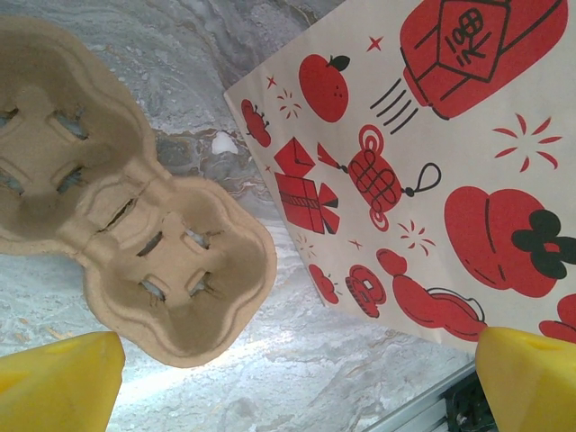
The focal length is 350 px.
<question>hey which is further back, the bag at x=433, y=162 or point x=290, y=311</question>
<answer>Point x=290, y=311.</answer>
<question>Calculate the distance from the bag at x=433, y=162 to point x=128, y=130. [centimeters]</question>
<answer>About 16.8 cm.</answer>
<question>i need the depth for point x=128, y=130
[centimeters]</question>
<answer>About 20.5 cm.</answer>
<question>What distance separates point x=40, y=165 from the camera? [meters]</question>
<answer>About 0.208 m.</answer>
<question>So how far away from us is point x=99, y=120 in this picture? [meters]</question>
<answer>About 0.205 m.</answer>
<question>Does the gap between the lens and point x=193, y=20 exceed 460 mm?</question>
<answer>No.</answer>
